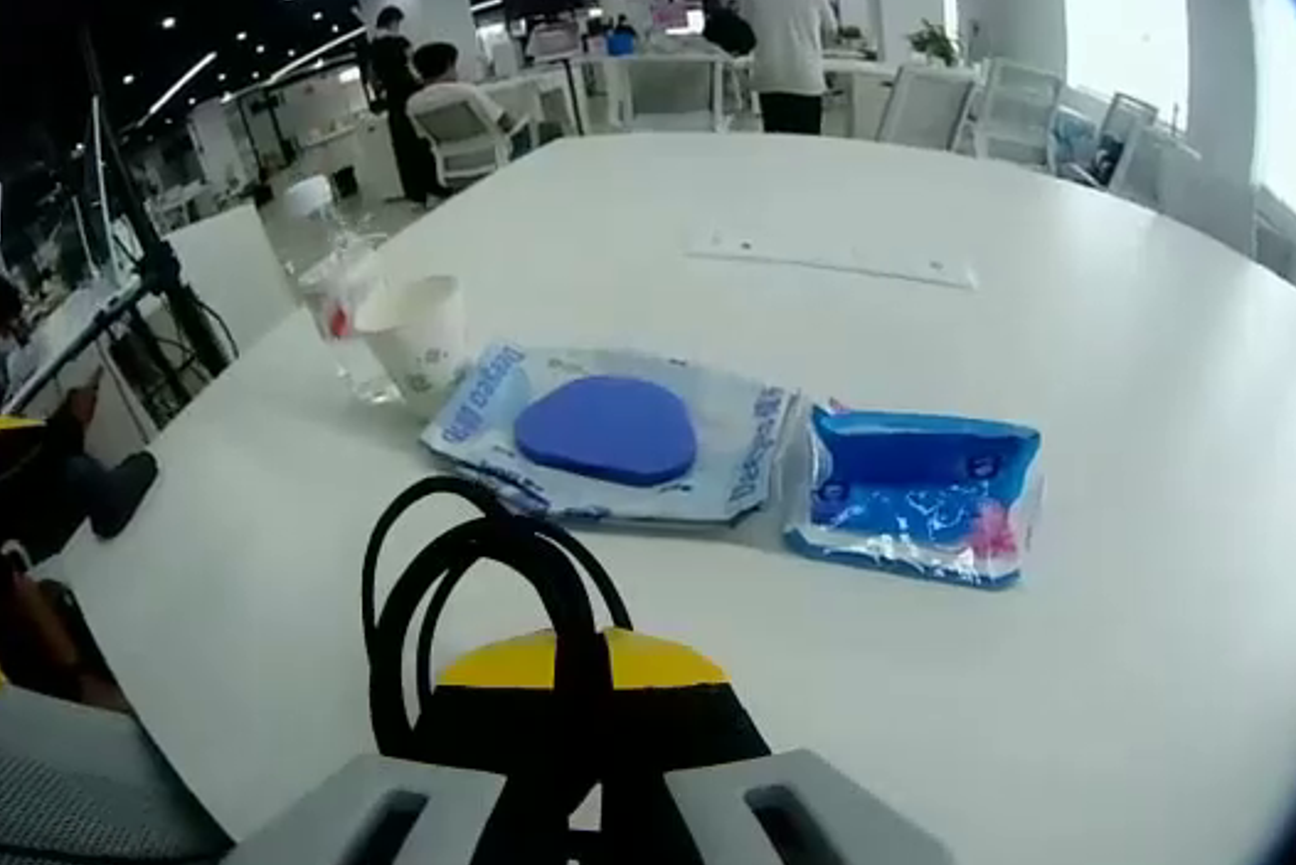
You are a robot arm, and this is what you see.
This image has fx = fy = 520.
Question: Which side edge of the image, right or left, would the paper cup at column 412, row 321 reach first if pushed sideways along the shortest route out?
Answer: left

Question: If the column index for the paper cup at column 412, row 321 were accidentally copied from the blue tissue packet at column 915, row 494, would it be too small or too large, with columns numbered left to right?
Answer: too large

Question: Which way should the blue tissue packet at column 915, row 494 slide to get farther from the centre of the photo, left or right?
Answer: right

